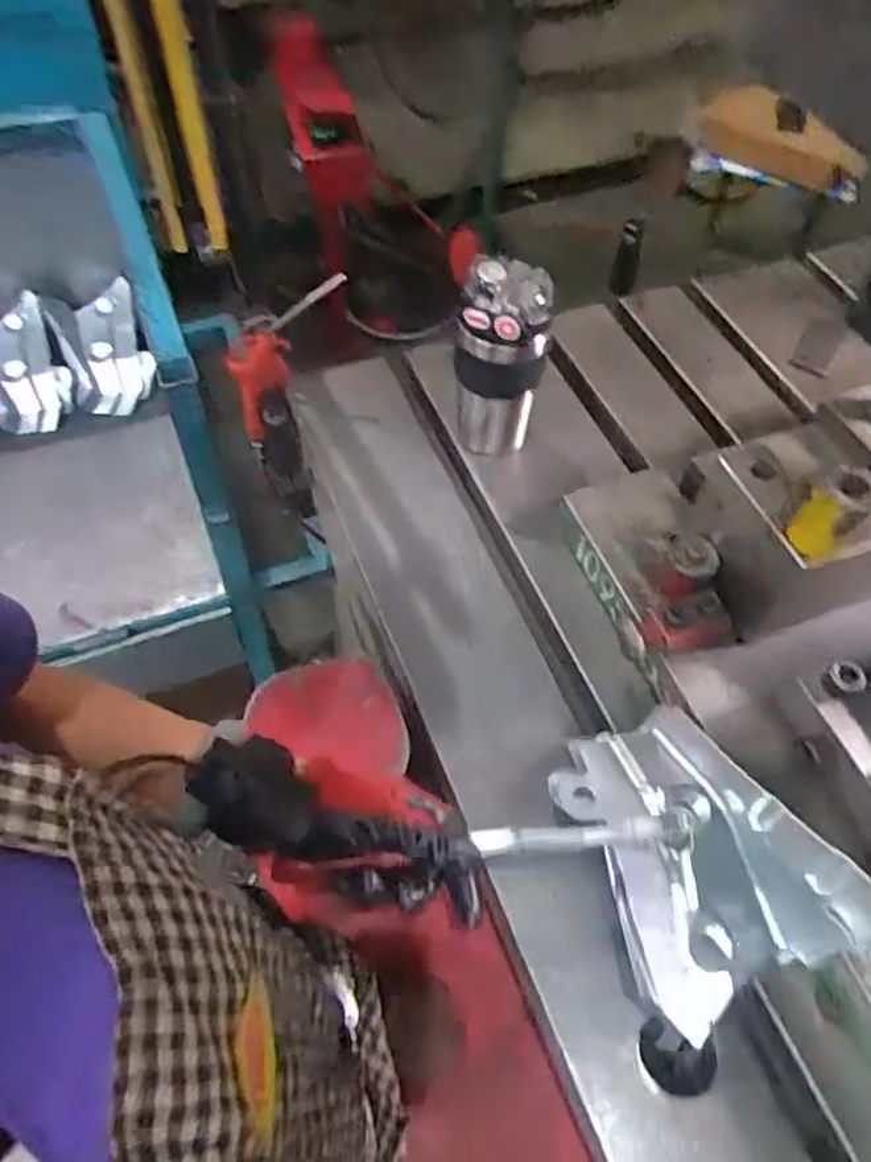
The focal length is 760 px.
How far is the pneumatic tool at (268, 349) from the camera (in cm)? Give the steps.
Edges: (344, 273), (253, 446)
True size across the line of sight ≈ 20.2 cm
Apparent size = √((344 − 253)² + (446 − 273)²) = 195 px
Depth = focal length × true size / apparent size = 760 × 20.2 / 195 = 78.7 cm
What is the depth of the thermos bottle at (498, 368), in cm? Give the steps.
Edges: (514, 259), (484, 455)
True size across the line of sight ≈ 18.3 cm
Apparent size = √((514 − 484)² + (455 − 259)²) = 198 px
Depth = focal length × true size / apparent size = 760 × 18.3 / 198 = 70.2 cm
